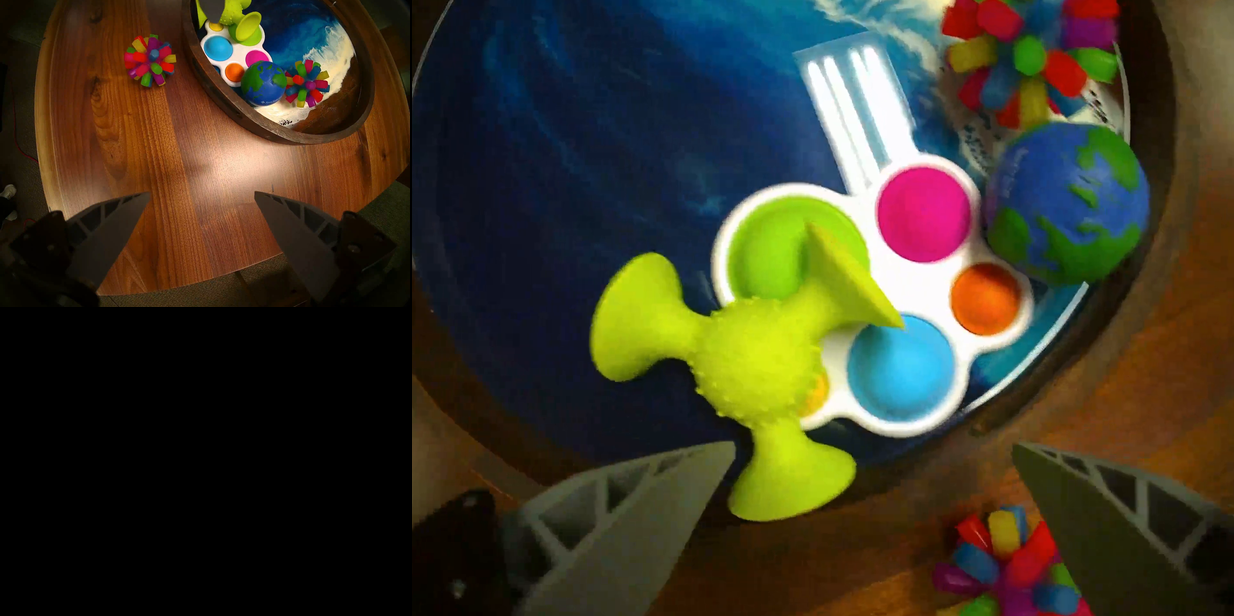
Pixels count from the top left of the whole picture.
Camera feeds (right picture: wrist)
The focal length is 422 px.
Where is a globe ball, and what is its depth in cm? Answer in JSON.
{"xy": [1067, 203], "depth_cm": 14.0}
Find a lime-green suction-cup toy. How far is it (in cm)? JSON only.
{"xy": [738, 348], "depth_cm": 13.5}
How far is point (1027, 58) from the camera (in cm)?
14.0
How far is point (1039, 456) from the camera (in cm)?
9.8
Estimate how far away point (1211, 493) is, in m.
0.231
